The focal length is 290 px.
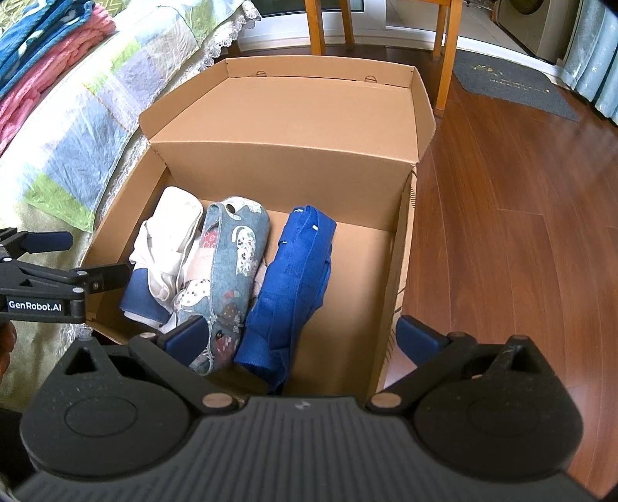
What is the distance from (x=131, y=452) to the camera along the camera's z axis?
0.039 m

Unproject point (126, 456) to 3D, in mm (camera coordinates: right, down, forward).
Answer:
(-37, 38, 38)

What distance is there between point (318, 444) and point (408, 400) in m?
0.026

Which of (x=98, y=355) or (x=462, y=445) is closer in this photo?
(x=462, y=445)

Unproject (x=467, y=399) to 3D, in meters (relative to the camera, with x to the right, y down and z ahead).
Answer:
(0.037, 0.033, 0.055)

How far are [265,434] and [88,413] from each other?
1.68 inches

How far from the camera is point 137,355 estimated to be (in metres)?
0.073

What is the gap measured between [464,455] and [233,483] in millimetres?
43

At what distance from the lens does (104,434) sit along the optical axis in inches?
1.60

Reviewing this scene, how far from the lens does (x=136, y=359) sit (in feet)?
0.244

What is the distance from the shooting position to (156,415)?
50mm

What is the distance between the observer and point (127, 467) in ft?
0.116

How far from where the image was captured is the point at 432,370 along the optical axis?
0.071 metres

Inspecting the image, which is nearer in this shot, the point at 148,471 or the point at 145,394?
the point at 148,471

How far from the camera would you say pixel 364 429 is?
51 millimetres

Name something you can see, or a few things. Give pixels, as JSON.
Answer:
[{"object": "blue bag", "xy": [293, 278]}, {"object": "cardboard box", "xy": [293, 127]}]
